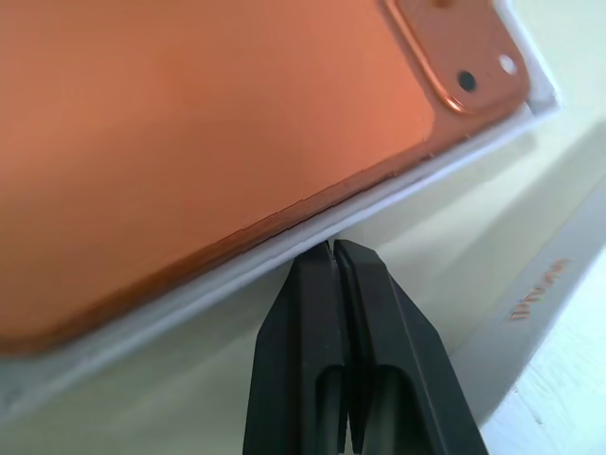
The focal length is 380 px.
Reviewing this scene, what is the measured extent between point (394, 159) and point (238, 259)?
4.6 cm

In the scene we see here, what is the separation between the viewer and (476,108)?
4.06 inches

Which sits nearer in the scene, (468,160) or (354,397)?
(354,397)

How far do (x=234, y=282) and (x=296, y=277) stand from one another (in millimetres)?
14

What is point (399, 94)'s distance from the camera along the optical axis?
0.10 m

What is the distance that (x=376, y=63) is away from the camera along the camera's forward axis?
0.311 ft

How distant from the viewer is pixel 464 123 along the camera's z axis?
102 mm

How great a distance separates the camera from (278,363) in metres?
0.06

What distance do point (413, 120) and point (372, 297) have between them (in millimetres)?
52

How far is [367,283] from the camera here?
0.07 metres

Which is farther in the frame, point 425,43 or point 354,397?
point 425,43

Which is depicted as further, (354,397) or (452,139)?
(452,139)

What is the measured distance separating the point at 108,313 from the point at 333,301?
0.143 feet

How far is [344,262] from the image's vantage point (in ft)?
0.25

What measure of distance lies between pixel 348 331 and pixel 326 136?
4.5 centimetres

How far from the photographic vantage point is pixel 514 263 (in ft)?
0.38

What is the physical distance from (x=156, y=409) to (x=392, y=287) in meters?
0.06

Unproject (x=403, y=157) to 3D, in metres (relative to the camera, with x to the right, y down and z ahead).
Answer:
(0.027, -0.018, 0.095)

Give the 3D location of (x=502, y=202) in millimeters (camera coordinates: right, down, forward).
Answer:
(66, -8, 120)

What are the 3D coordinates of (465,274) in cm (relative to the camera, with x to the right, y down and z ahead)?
(4.9, 1.4, 10.9)

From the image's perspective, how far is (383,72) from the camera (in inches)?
3.74
